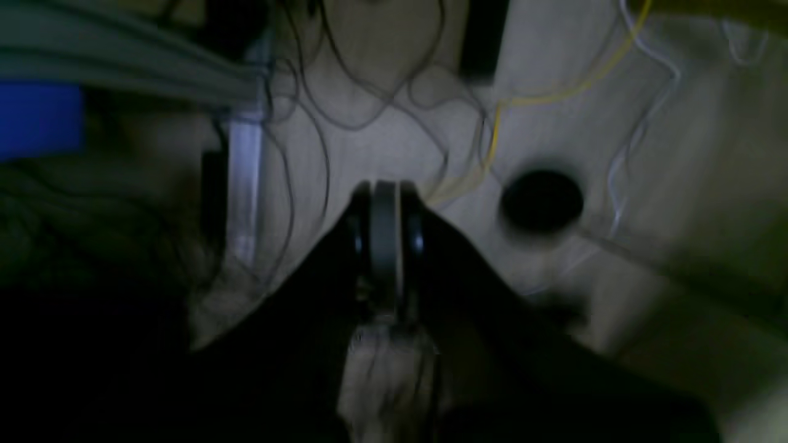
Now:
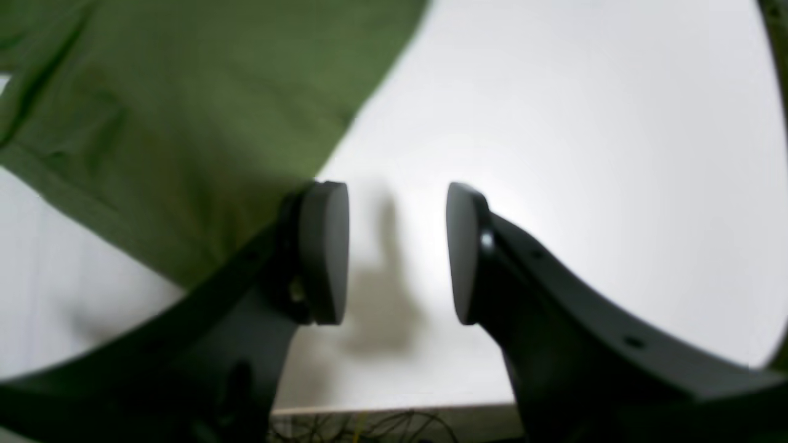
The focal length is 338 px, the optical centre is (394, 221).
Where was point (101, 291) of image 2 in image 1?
out of view
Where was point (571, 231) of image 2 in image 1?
out of view
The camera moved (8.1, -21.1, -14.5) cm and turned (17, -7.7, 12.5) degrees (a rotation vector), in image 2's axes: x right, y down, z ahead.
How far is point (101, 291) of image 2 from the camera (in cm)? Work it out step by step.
Same point in image 1: out of view, so can't triangulate
Depth ≈ 18.4 cm
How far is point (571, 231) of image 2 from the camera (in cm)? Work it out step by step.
Same point in image 1: out of view, so can't triangulate
Depth ≈ 21.4 cm
